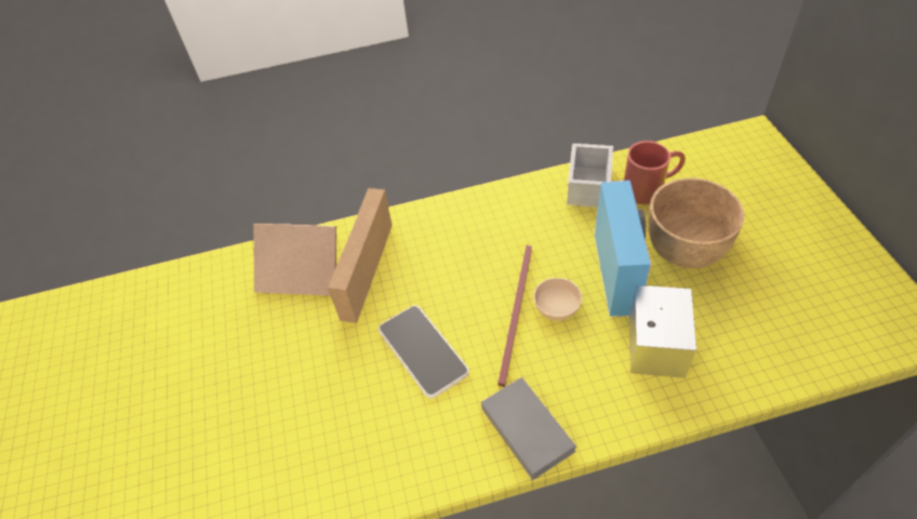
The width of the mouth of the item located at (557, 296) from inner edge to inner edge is 66 millimetres.
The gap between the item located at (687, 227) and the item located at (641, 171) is 24 millimetres.
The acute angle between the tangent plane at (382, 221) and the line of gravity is 0°.
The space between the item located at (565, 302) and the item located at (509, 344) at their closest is 19 millimetres.
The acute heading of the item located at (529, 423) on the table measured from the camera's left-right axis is 58°.
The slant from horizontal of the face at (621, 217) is 0°.
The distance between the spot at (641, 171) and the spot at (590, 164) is 121 millimetres.
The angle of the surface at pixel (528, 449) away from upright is 90°.
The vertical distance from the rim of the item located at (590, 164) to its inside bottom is 46 millimetres.
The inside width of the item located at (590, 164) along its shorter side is 54 millimetres.
